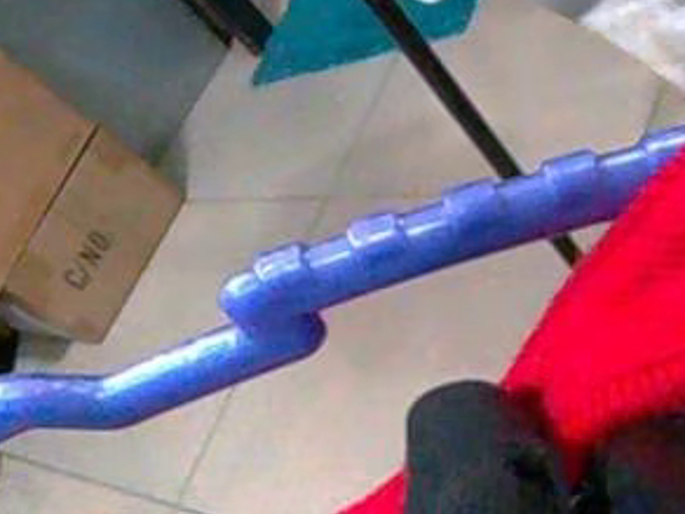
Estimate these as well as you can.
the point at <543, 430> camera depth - 8.1 centimetres.
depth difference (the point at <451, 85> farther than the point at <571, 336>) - 75.2 centimetres.
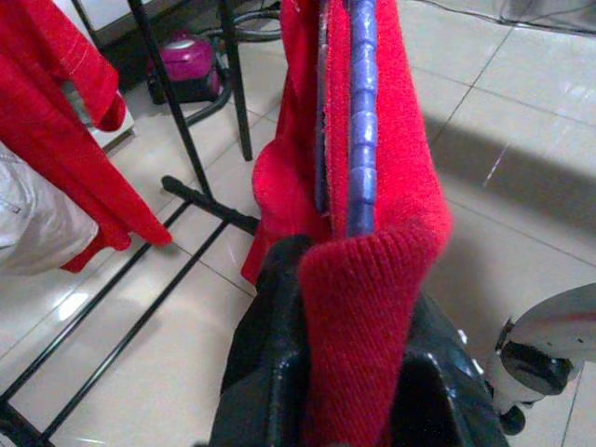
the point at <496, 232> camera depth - 98.1 centimetres.
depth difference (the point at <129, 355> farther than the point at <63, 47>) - 42.4 centimetres.
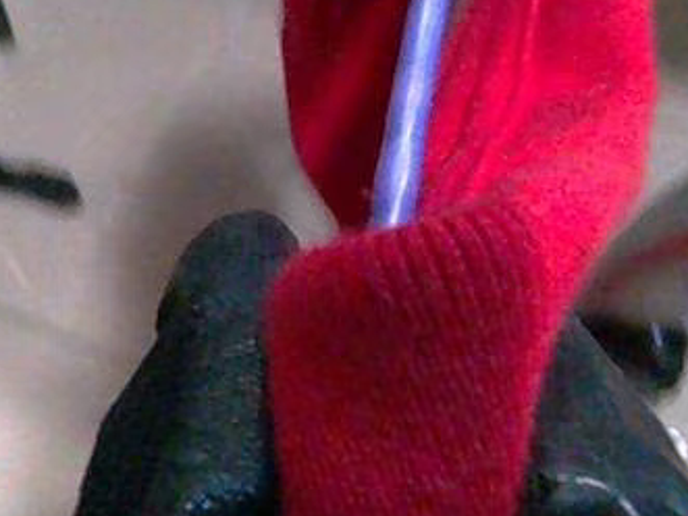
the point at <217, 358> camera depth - 6.6 centimetres.
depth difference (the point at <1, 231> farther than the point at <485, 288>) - 92.3 centimetres.
